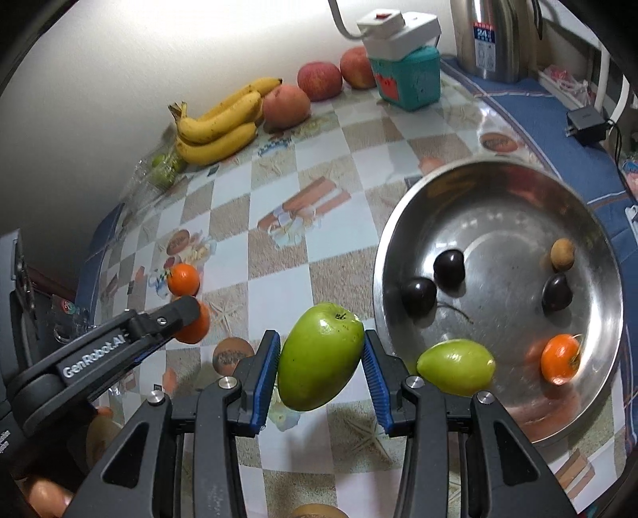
Q1. What distance separates the green oval fruit near 319,354 from the camera? Roughly is fine.
A1. 4 inches

Q2. From this vantage point, how far off is pixel 415,390? Roughly is fine.
A2. 3 inches

Q3. Roughly how far is pixel 505,283 from the steel bowl near 398,222 in the actual scene? Roughly is fine.
A3. 4 inches

Q4. How far from pixel 186,449 is the green oval fruit near 319,354? Roughly is fine.
A4. 9 inches

Q5. Along the viewing direction, how far away is pixel 514,212? Roughly is fine.
A5. 7 inches

Q6. At what distance from the camera does pixel 211,196 appear? Roughly is fine.
A6. 13 inches

Q7. The steel bowl near 398,222 closer than 3 inches to the lens?
A7. No

